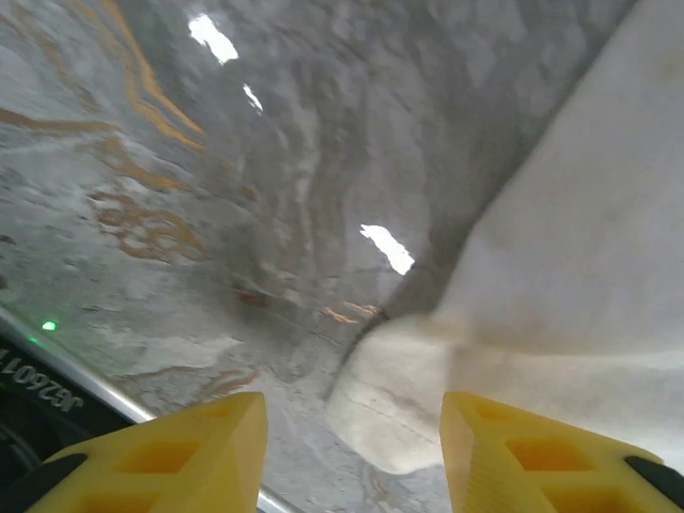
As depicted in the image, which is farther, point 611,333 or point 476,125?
point 611,333

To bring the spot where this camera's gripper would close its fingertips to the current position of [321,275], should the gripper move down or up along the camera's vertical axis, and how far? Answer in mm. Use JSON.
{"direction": "up", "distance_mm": 31}

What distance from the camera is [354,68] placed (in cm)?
6.6

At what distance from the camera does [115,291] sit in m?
0.100

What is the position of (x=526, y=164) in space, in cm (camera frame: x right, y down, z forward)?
(3.0, -1.6, 7.1)

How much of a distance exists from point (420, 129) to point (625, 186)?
0.037 m

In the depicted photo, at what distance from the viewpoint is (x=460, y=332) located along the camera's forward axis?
9.5 cm

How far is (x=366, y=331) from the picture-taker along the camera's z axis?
3.88 inches

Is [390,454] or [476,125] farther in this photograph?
[390,454]

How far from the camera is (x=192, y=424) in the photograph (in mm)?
74

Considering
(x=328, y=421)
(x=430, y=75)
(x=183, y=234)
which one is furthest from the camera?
(x=328, y=421)

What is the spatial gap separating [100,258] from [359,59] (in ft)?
0.237

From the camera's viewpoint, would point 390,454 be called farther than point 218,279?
Yes

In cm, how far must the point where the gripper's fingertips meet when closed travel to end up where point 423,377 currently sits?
2.2

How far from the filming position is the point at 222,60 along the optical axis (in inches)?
2.64

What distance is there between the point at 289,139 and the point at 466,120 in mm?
30

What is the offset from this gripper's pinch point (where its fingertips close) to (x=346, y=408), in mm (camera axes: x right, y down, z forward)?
(-1, 7, 24)

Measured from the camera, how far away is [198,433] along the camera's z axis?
0.071 meters

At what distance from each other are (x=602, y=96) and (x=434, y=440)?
0.098m

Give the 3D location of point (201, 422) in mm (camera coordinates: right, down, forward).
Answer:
(-26, 30, 75)

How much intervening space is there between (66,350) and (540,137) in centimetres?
13.0

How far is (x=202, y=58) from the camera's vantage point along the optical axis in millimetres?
67

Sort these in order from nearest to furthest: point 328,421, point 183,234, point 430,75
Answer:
1. point 430,75
2. point 183,234
3. point 328,421

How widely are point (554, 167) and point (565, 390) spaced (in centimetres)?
6.0

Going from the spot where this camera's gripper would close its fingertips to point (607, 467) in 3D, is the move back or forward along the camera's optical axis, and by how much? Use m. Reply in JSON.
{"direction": "back", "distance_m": 0.033}

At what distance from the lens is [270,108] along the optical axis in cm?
7.1

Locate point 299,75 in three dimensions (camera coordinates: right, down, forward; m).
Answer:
(-0.008, -0.029, 0.067)
